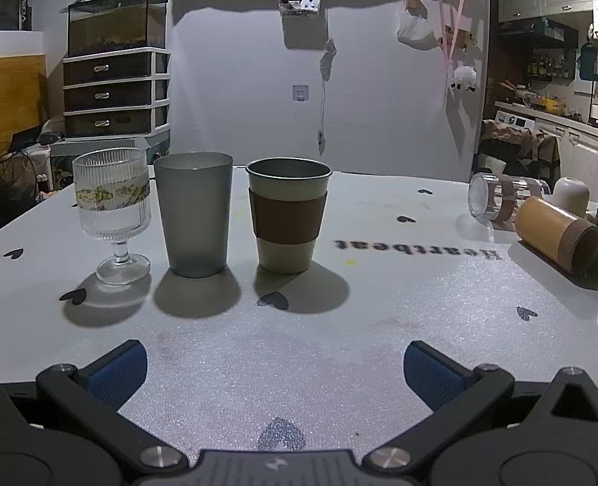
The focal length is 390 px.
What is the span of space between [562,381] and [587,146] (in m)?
2.497

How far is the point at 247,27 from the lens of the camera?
1.177 metres

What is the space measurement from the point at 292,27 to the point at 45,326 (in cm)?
121.8

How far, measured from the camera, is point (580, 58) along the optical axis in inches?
87.53

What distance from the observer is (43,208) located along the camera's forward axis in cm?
53.6

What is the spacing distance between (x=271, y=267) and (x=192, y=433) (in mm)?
209

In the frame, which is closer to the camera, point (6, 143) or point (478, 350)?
point (478, 350)

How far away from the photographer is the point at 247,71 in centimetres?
124.6

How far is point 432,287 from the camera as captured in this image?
15.08 inches

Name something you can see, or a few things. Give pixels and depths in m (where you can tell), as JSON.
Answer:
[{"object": "ribbed stemmed glass", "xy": [113, 212]}, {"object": "white table", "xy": [381, 290], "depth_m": 0.371}, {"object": "grey tumbler", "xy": [195, 214], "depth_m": 0.348}, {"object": "brown sleeve", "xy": [288, 220], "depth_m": 0.361}]

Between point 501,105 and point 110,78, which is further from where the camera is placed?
point 501,105

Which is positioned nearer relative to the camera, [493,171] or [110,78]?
[110,78]

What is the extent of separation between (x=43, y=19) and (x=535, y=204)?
66.44 inches

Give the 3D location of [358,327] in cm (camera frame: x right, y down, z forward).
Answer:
(4.9, 7.0, 31.6)

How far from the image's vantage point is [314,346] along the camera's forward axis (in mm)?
292

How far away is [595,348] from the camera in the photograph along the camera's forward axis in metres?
0.284

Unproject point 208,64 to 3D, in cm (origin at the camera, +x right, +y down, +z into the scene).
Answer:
(-30.8, -62.6, 123.4)

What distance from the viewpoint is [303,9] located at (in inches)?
44.02
